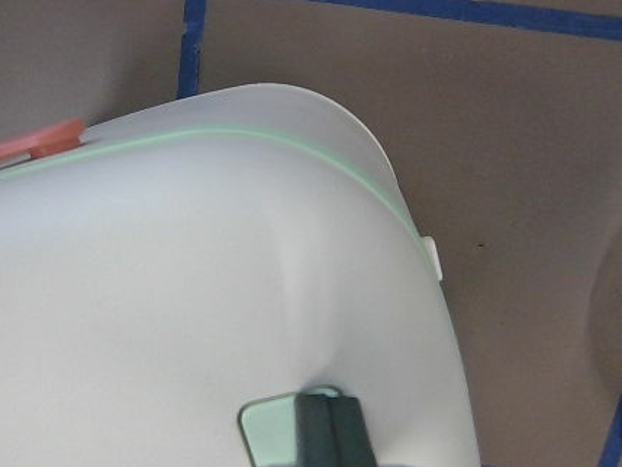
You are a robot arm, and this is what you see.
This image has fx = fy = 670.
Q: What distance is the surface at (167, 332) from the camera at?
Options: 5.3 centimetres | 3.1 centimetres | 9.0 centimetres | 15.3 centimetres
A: 15.3 centimetres
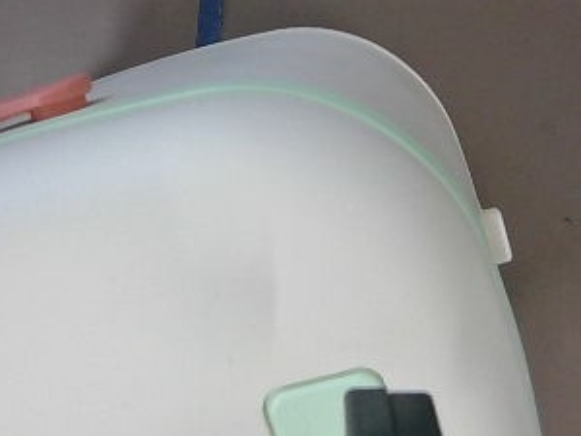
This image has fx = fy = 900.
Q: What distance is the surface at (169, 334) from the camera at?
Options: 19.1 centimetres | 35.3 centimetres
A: 19.1 centimetres
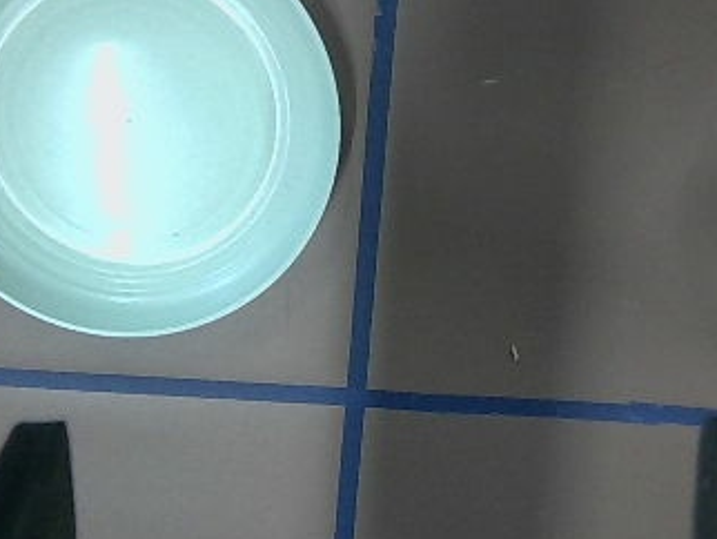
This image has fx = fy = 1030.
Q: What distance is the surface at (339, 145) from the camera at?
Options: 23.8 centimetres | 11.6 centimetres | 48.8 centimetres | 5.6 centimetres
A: 48.8 centimetres
